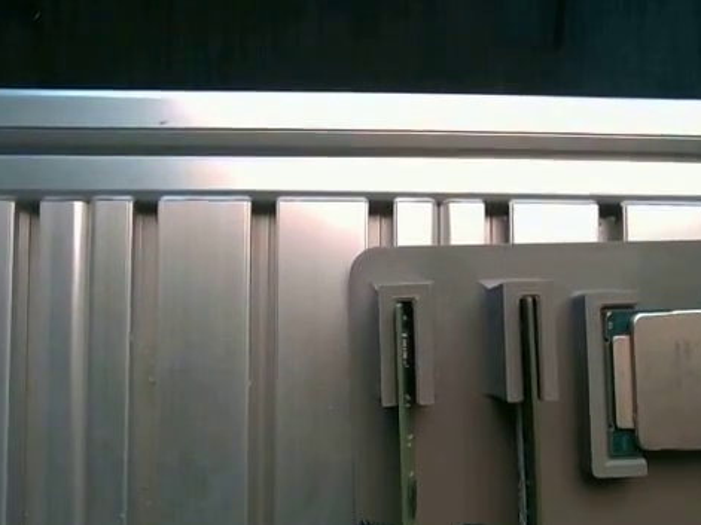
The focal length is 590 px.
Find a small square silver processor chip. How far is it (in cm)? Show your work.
Location: (691, 353)
Edge pixels: (690, 312), (696, 450)
Span in pixels = sqrt((696 - 690)^2 + (450 - 312)^2) = 138 px
Real span: about 4.3 cm
Distance = focal length * real span / span in pixels = 590 * 4.3 / 138 = 18.4 cm
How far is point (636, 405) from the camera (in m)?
0.179
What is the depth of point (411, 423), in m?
0.189
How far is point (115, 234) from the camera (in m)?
0.197
